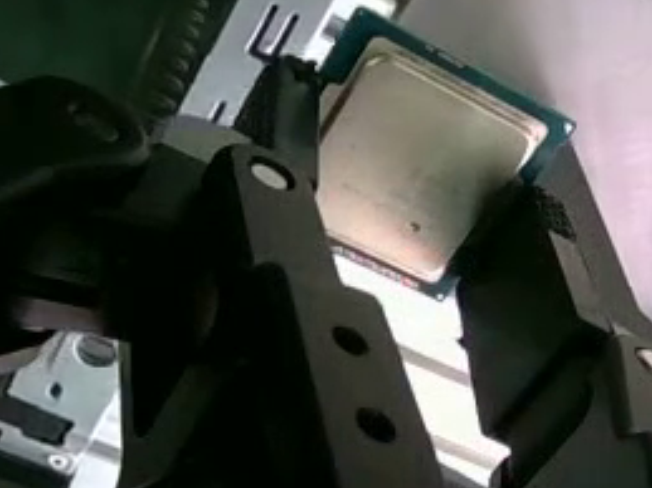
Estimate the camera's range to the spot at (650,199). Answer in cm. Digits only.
39.6

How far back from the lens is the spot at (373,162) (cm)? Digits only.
14.7

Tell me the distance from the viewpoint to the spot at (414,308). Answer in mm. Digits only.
434

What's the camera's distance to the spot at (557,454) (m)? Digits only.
0.115

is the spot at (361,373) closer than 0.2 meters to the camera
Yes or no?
Yes

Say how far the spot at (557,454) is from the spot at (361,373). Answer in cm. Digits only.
4.0

